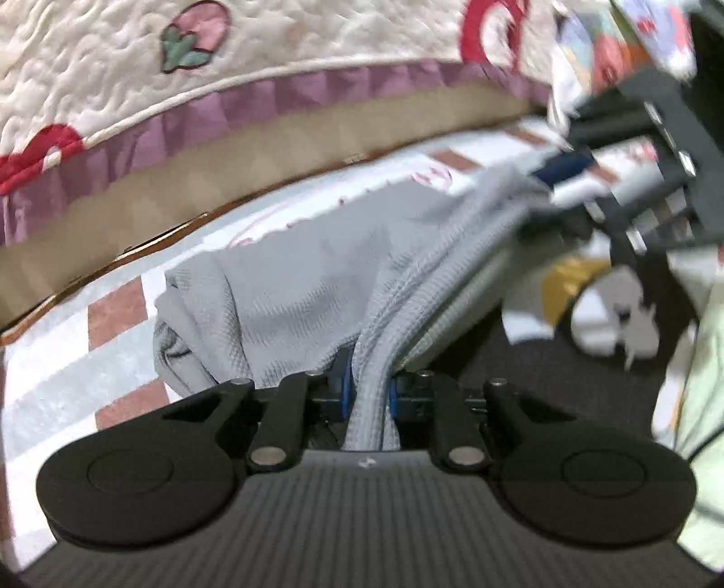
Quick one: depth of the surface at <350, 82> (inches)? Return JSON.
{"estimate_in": 13.4}
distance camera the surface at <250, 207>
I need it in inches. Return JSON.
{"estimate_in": 13.6}
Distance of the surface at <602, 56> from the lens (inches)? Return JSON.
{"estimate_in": 17.4}
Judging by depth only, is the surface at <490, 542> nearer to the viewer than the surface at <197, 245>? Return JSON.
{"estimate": true}
